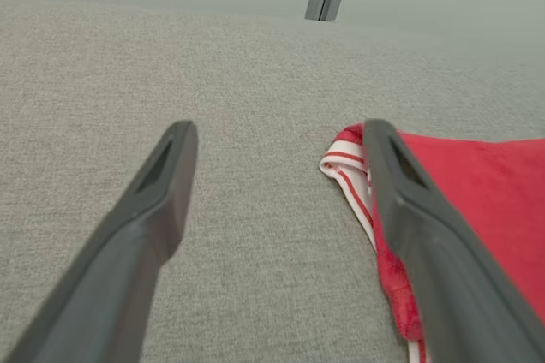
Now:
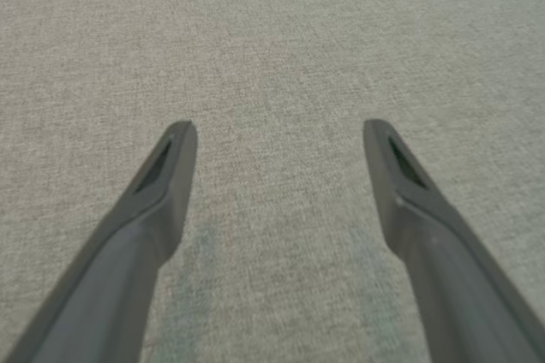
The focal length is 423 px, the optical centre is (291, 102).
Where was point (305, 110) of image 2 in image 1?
[248, 135]
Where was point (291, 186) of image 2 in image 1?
[231, 176]
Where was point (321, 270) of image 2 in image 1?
[239, 220]
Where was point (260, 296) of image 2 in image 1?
[202, 228]
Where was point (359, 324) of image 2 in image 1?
[255, 248]
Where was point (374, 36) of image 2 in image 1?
[304, 96]
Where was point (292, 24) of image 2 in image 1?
[250, 81]
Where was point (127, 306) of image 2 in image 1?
on the gripper
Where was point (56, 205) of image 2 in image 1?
[89, 169]
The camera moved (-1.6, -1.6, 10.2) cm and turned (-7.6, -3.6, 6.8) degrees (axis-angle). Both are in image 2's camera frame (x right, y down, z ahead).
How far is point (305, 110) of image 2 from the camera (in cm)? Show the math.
In image 1: (248, 135)
Lens distortion: small
Corrected for the turn = (248, 135) rotated by (7.6, 3.6, -6.8) degrees = (276, 82)
Parallax in x = 276 - 305 = -29 px
Pixels from centre = 276 - 291 = -15 px
Depth = (focal length · move right - pixels from centre · move ahead) / parallax = (423 · (-1.6) - (-15) · 10.2) / (-29) = (-676.8 - (-153)) / (-29) = -523.8 / (-29) = 18.1 cm
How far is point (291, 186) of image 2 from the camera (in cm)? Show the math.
In image 1: (231, 176)
Lens distortion: small
Corrected for the turn = (231, 176) rotated by (7.6, 3.6, -6.8) degrees = (264, 124)
Parallax in y = 124 - 186 = -62 px
Pixels from centre = 124 - 102 = 22 px
Depth = (focal length · move down - pixels from centre · move ahead) / parallax = (423 · (-1.6) - 22 · 10.2) / (-62) = (-676.8 - 224.4) / (-62) = -901.2 / (-62) = 14.5 cm
